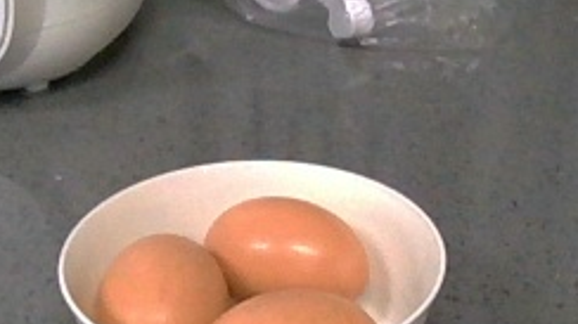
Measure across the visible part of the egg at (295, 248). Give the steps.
Physical size ≈ 5.3 cm
Endpoints: (207, 247), (365, 250)
Size in the image = sqrt((365 - 207)^2 + (250 - 247)^2) = 158 px
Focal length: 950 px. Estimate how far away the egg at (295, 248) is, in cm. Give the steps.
Distance = focal length * physical size / size in the image = 950 * 5.3 / 158 = 31.9 cm
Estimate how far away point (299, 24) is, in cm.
61.2
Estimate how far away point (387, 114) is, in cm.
49.8
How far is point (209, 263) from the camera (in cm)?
30.2
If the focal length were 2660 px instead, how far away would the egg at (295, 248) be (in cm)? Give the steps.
Distance = focal length * physical size / size in the image = 2660 * 5.3 / 158 = 89.2 cm
